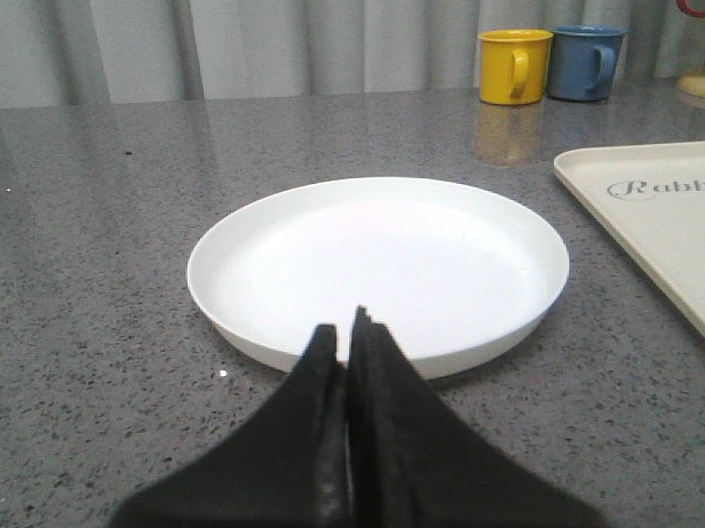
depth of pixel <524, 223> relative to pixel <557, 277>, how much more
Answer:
Pixel <524, 223> is 5.1 centimeters farther back.
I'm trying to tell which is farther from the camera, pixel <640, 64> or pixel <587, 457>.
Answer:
Pixel <640, 64> is the more distant one.
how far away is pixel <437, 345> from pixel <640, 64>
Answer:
About 62.0 centimeters apart.
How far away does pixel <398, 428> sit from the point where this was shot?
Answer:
Roughly 7.7 centimeters from the viewpoint.
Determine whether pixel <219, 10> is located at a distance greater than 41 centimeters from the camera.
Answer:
yes
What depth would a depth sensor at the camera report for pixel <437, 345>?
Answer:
The camera is 23.8 centimeters from pixel <437, 345>.
